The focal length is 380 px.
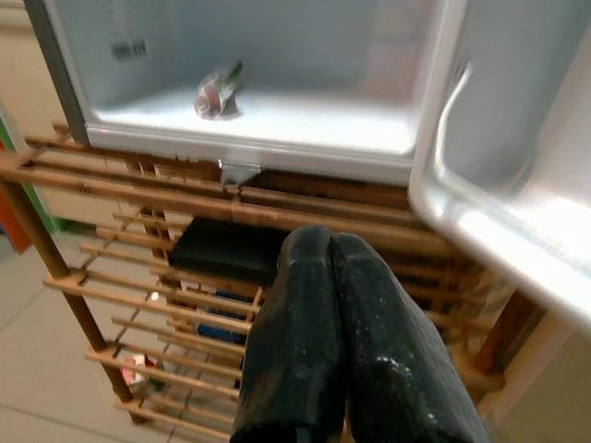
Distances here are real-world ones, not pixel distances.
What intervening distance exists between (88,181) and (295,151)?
0.733 feet

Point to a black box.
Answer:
(217,250)

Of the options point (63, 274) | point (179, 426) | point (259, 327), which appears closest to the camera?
point (259, 327)

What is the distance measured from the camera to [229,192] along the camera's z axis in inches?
14.25

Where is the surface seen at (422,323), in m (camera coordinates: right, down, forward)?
(0.022, 0.018, 0.064)

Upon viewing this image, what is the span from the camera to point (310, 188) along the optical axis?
1.128ft

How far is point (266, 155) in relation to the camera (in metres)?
0.333

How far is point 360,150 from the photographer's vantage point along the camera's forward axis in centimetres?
31.5

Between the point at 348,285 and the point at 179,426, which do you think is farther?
the point at 179,426

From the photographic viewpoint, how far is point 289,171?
335 mm

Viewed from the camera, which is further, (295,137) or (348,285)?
(295,137)

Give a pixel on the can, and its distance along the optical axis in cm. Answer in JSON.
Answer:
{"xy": [217, 89], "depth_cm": 42.3}

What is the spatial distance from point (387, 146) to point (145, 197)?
9.44 inches

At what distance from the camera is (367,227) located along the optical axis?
32.4 centimetres

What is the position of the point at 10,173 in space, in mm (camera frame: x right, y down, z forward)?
(-301, -46, 393)

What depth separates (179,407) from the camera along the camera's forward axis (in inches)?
30.89

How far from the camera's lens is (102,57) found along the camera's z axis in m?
0.388

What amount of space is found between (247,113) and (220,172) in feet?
0.256

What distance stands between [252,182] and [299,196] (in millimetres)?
47
